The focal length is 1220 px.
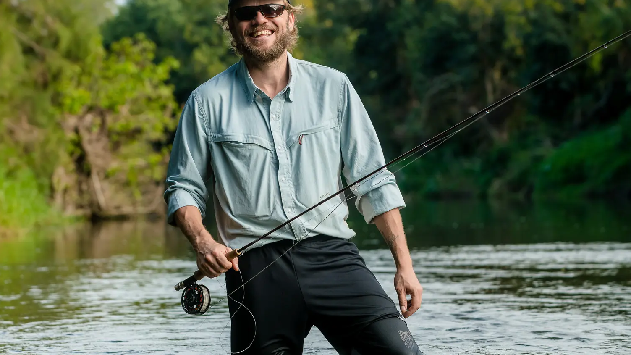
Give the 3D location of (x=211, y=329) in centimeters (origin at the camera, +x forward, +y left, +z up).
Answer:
(839, 72, -104)

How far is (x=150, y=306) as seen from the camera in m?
9.99

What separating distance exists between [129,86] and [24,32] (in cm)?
323

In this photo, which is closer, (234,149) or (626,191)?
(234,149)

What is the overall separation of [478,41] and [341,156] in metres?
47.6

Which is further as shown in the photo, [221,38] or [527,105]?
[221,38]

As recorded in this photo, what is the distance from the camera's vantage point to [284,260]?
211 inches

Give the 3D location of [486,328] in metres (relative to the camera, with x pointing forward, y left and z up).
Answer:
(7.93, -1.11, -0.97)

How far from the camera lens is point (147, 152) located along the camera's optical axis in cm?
3141

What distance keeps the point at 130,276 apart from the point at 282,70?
25.7 feet

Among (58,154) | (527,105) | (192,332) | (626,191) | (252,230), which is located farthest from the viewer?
(527,105)

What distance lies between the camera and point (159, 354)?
7051mm

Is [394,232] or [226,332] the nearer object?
[394,232]

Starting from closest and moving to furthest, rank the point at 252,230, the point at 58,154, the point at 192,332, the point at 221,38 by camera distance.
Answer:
the point at 252,230 < the point at 192,332 < the point at 58,154 < the point at 221,38

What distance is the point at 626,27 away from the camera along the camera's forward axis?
3858 centimetres

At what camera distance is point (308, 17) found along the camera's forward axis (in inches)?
3136

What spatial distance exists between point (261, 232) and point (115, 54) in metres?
26.4

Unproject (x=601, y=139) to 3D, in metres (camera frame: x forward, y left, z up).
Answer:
(41.32, -9.60, 1.28)

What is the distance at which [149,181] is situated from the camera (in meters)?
31.9

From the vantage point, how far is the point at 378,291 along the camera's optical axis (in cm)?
543

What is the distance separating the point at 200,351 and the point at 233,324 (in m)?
1.65

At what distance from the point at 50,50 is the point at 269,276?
23.4m

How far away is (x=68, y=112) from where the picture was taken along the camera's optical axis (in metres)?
28.9
